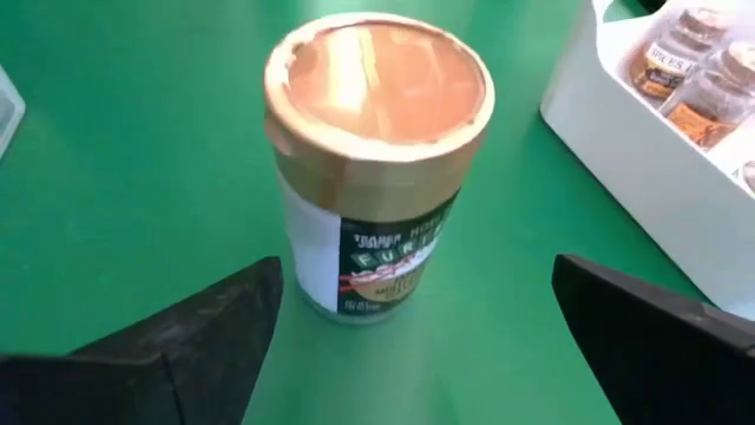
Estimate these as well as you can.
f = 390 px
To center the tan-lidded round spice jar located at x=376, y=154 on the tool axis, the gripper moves 10 mm to the left and 39 mm up.
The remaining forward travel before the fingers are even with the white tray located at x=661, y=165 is 93 mm.
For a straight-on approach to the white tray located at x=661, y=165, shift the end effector 133 mm to the right and 11 mm up.
